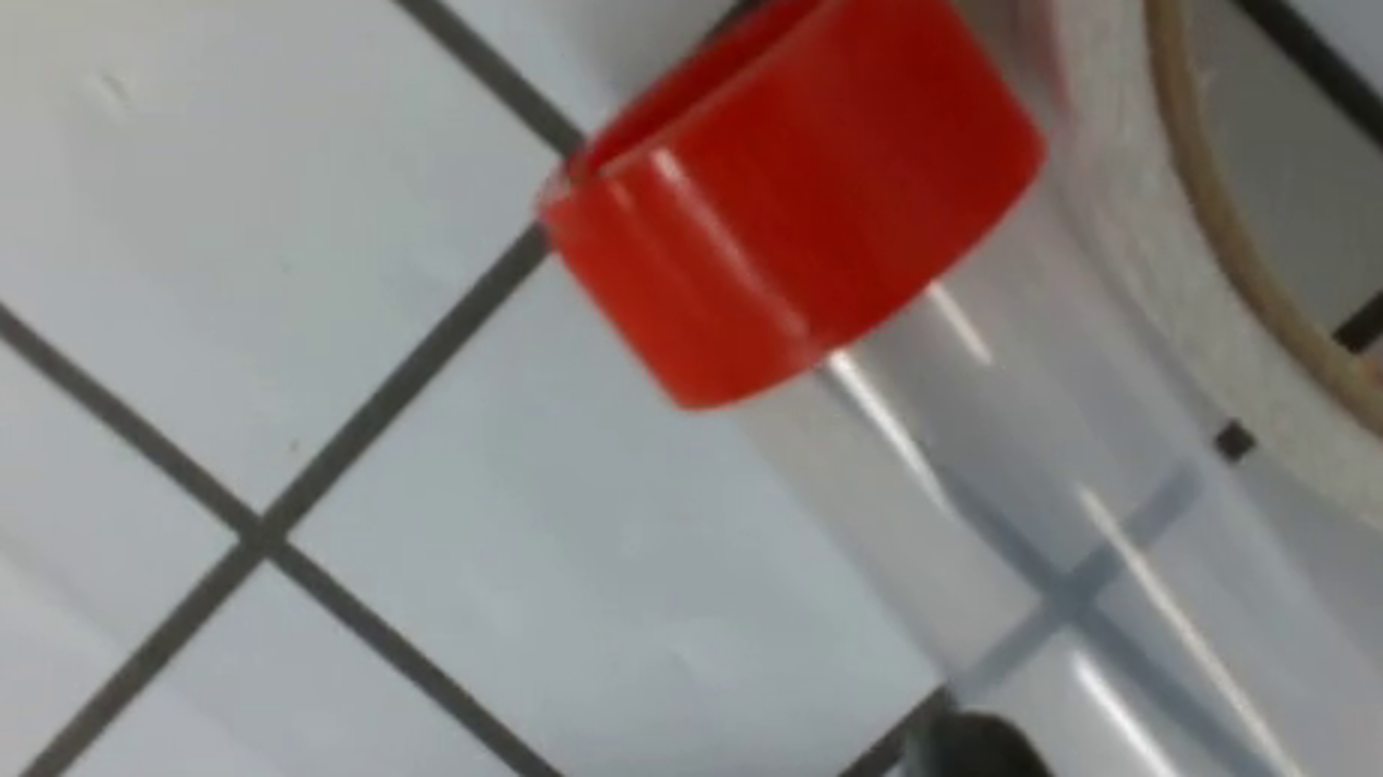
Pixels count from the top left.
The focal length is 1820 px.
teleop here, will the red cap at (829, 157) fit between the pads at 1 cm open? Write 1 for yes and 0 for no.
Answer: 0
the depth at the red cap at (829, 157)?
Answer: approximately 0.106 m
